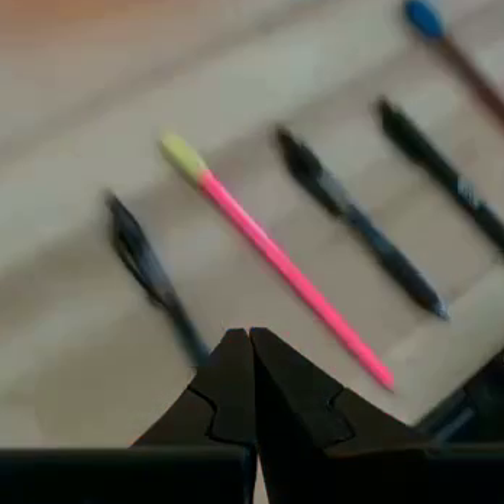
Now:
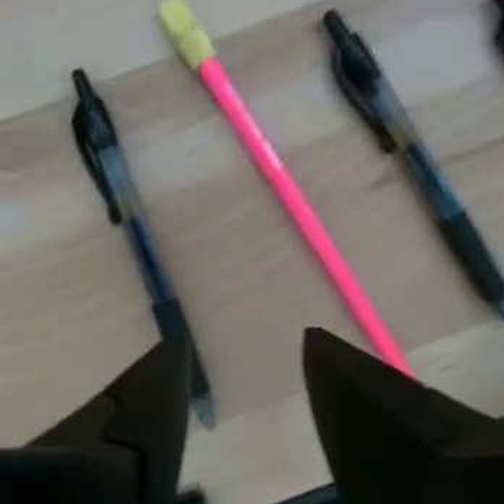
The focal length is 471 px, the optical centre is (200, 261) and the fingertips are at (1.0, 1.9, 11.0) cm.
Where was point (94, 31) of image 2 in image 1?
[112, 160]
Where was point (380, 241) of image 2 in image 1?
[345, 279]
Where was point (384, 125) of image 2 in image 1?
[332, 199]
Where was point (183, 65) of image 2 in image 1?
[181, 176]
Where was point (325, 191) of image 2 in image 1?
[300, 250]
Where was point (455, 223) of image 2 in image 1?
[391, 257]
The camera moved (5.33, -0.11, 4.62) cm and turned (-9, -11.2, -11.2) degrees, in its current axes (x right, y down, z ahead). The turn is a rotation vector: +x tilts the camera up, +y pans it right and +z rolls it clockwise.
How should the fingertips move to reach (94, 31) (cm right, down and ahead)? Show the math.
Match in image 1: (112, 160)
Lens distortion: small
With the camera's turn undone = (112, 160) rotated by (9, 11.2, 11.2) degrees = (232, 74)
Shift in x = 232 - 94 = 138 px
Pixels from centre = 232 - 200 = 32 px
Depth = (focal length * move right - pixels from centre * move ahead) / shift = (471 * 5.33 - 32 * 4.62) / 138 = (2510.43 - 147.84) / 138 = 2362.59 / 138 = 17.1 cm
Right of the camera = (x - centre x) * depth / focal length = (94 - 200) * 17.1 / 471 = -3.8 cm
Down from the camera = (y - centre y) * depth / focal length = (31 - 261) * 17.1 / 471 = -8.4 cm
From the fingertips = (right, down, depth) - fingertips = (-3.8, -8.4, 17.1) - (1.0, 1.9, 11.0) = (-4.8, -10.3, 6.1) cm
Between the fingers? no
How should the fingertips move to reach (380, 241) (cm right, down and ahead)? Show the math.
Match in image 1: (345, 279)
Lens distortion: small
With the camera's turn undone = (345, 279) rotated by (9, 11.2, 11.2) degrees = (454, 243)
Shift in x = 454 - 380 = 74 px
Pixels from centre = 454 - 200 = 254 px
Depth = (focal length * move right - pixels from centre * move ahead) / shift = (471 * 5.33 - 254 * 4.62) / 74 = (2510.43 - 1173.48) / 74 = 1336.95 / 74 = 18.1 cm
Right of the camera = (x - centre x) * depth / focal length = (380 - 200) * 18.1 / 471 = 6.9 cm
Down from the camera = (y - centre y) * depth / focal length = (241 - 261) * 18.1 / 471 = -0.8 cm
From the fingertips = (right, down, depth) - fingertips = (6.9, -0.8, 18.1) - (1.0, 1.9, 11.0) = (5.9, -2.7, 7.1) cm
Between the fingers? no
